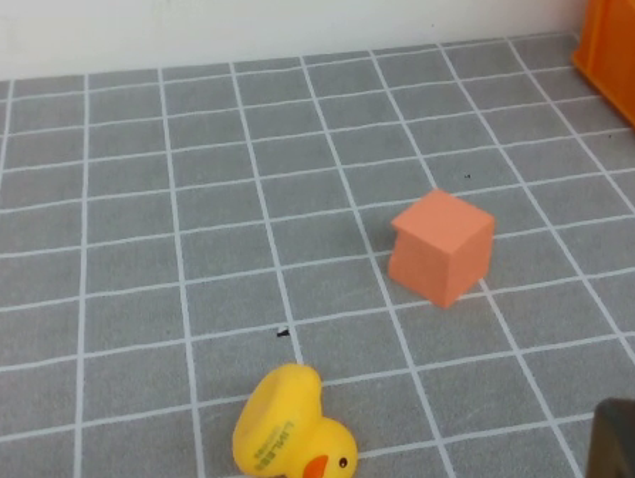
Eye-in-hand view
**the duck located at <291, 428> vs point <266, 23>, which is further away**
Point <266, 23>

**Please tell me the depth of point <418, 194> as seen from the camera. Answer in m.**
About 0.493m

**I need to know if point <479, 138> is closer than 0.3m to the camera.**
Nope

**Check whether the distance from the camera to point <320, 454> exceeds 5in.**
Yep

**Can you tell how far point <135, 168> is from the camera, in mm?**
About 519mm

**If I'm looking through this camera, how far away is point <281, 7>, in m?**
About 0.603m

